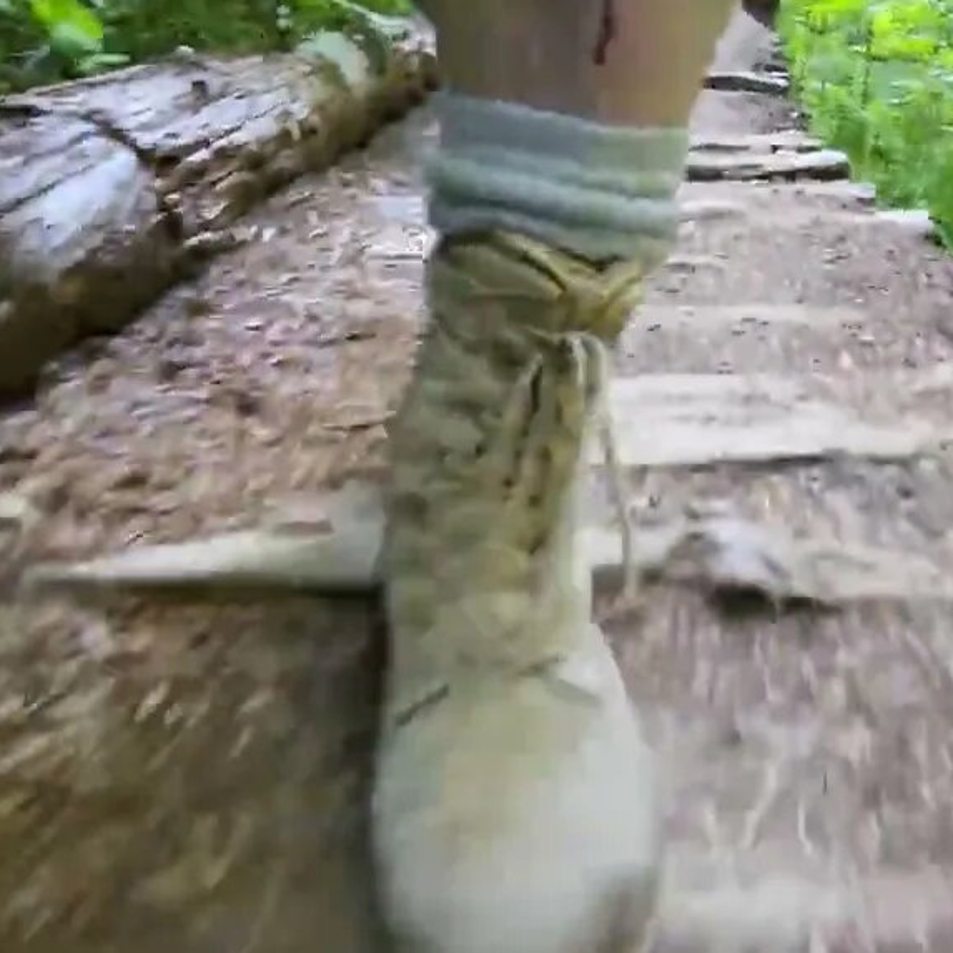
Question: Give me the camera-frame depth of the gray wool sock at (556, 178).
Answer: Approximately 86.8 centimeters

